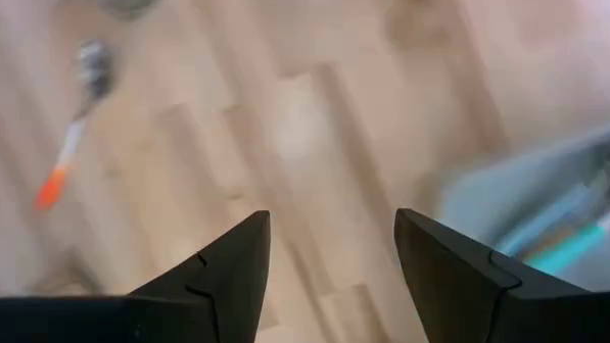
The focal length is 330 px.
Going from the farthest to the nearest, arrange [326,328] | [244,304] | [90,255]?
[90,255]
[326,328]
[244,304]

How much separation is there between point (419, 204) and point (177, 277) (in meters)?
0.24

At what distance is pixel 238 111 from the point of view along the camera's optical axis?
282mm

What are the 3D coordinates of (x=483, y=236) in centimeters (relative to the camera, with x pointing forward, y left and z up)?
(26.4, -14.3, -5.2)

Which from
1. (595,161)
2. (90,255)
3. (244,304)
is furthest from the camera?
(90,255)

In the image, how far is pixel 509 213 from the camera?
0.26 meters

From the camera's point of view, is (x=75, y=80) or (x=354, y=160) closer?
(x=354, y=160)

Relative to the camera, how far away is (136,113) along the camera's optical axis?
11.63 inches

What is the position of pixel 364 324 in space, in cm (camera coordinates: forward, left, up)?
(29.0, -5.2, -13.4)

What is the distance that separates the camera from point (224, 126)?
28.5 centimetres

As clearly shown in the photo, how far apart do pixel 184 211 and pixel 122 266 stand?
8.8 cm

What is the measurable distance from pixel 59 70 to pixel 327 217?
0.28 meters

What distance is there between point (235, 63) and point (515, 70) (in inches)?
8.61

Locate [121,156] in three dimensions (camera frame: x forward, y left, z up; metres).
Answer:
(0.303, 0.168, 0.014)

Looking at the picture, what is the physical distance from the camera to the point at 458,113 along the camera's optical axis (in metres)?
0.26

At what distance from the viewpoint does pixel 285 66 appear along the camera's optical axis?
27.1 cm

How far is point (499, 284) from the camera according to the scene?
0.06 m

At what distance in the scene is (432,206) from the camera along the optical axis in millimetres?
268

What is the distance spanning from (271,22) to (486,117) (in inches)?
7.31

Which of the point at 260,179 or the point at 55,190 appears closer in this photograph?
the point at 260,179

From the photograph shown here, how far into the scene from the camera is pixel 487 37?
246mm

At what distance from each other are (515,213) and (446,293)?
0.23 metres

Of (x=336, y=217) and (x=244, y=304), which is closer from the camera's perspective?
(x=244, y=304)
